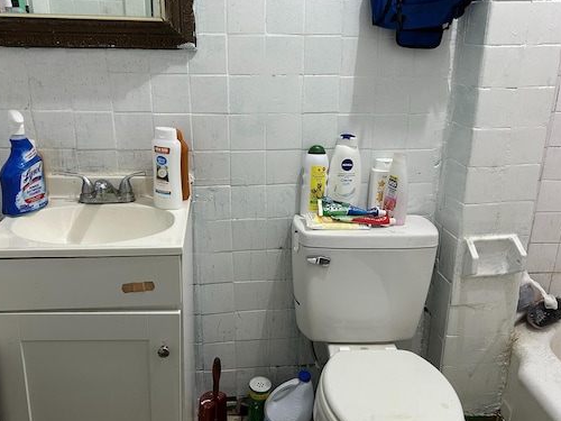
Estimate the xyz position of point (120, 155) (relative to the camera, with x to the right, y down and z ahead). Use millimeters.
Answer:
(-473, -163, 1588)

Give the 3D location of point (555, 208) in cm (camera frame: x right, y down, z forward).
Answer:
(91, -1, 179)

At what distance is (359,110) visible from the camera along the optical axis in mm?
1625

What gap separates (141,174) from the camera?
1594 mm

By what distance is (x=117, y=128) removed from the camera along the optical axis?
1.56 meters

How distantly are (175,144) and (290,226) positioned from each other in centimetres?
48

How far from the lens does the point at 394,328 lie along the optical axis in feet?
5.54

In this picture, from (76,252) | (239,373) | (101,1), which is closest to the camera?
(76,252)

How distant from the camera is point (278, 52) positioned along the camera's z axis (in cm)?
154

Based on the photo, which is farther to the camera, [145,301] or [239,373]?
[239,373]

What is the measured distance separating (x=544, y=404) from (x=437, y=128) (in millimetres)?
863

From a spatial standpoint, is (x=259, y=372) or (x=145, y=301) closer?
(x=145, y=301)

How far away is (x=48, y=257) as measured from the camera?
3.96 ft

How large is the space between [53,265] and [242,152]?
2.12ft

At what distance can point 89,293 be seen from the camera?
49.6 inches

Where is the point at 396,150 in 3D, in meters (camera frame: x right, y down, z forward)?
(0.36, -0.19, 1.68)

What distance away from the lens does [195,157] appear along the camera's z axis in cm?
161

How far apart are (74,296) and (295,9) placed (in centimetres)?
96

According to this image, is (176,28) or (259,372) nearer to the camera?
(176,28)

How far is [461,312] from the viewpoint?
172cm

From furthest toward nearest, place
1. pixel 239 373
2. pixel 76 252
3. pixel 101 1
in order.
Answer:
pixel 239 373, pixel 101 1, pixel 76 252

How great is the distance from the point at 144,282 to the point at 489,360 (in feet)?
3.91

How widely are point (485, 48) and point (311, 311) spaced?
0.89 m
